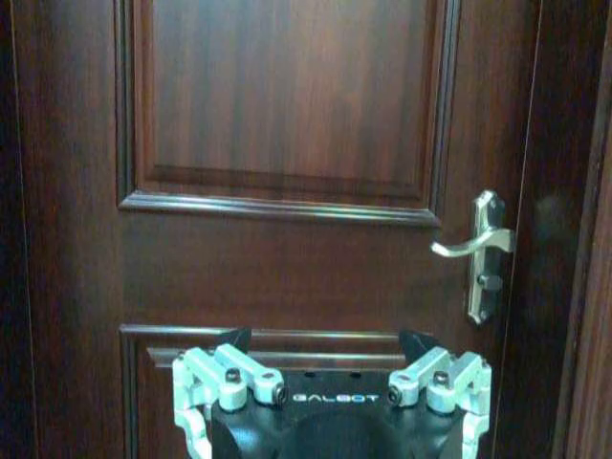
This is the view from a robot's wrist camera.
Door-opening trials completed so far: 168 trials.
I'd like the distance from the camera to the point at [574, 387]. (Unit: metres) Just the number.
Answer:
0.362
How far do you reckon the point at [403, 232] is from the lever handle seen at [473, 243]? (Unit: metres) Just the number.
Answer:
0.088
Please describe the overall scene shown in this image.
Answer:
A dark brown panelled door with a metallic lever handle on its right side fills most of the view. At the bottom, a black device with pale, jointed fingers on either side extends into the frame.
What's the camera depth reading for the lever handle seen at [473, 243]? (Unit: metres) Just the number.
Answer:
0.398
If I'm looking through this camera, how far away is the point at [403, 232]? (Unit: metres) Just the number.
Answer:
0.421
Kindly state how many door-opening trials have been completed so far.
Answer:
168 trials
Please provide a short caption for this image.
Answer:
Robot gripper facing a dark wooden door
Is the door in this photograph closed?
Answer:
Yes, the door appears to be closed.
